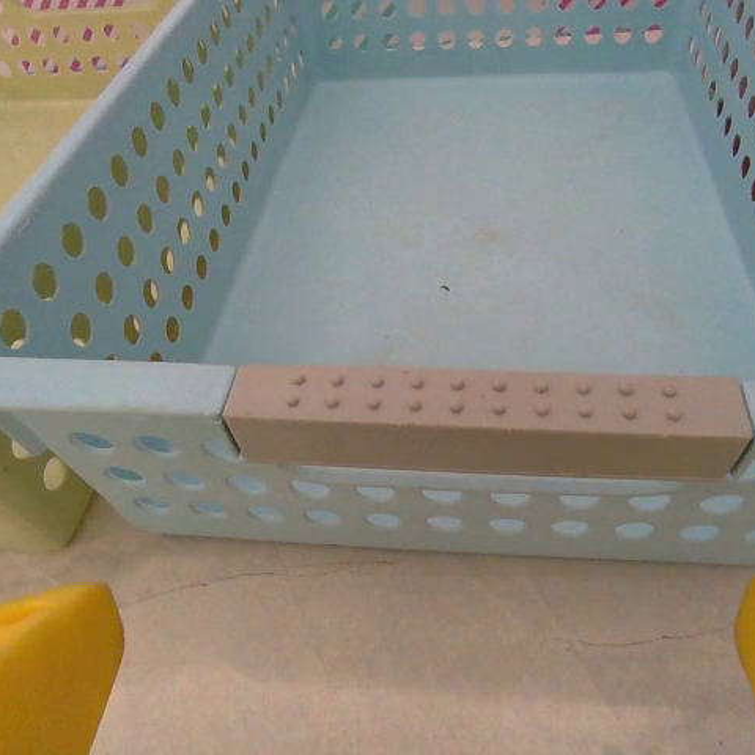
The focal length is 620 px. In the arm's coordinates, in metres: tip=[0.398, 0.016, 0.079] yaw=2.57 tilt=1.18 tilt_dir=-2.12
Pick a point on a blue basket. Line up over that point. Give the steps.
Blue basket: pixel (488, 425)
Spot straight below the gripper: (445, 719)
Offset right in the image ≈ 0.011 m
Offset up in the image ≈ 0.020 m
Image right, in the arm's axes = (cos(yaw), sin(yaw)) = (cos(2.57), sin(2.57)) = (-0.841, 0.541)
Image up, in the arm's axes = (-sin(yaw), cos(yaw)) = (-0.541, -0.841)
Move = offset right · image right + offset up · image up = 0.011 · (-0.841, 0.541) + 0.020 · (-0.541, -0.841) = (-0.020, -0.011) m
Goal = tip + move = (0.398, 0.016) + (-0.020, -0.011) = (0.378, 0.005) m
Distance to move = √((-0.020)² + (-0.011)²) = 0.023 m
Lined up before moving (within 0.02 m)? 0.023 ≥ 0.02, so no
